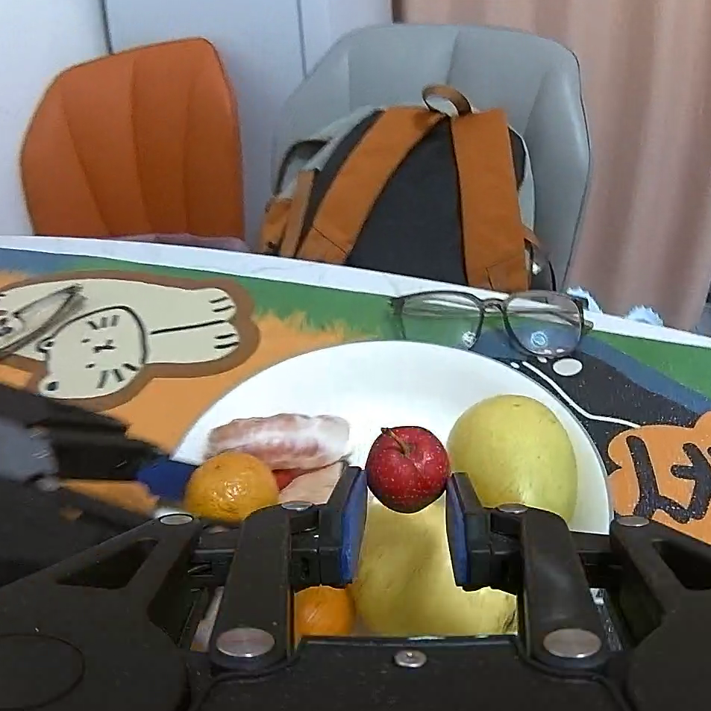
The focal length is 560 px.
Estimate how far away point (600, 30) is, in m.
1.125
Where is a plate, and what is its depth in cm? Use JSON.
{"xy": [394, 378], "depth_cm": 31.0}
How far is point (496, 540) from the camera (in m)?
0.102
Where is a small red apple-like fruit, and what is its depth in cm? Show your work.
Position in the image: (406, 467)
Opposite edges: (407, 426), (407, 513)
Size in the image = 513 - 426 = 87 px
Actual size ≈ 2.3 cm
Distance = focal length * actual size / size in the image = 560 * 2.3 / 87 = 14.8 cm
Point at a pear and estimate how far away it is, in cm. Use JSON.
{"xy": [509, 448], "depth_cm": 22.2}
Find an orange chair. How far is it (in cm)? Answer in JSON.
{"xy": [133, 139], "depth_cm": 95.9}
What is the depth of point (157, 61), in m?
0.909
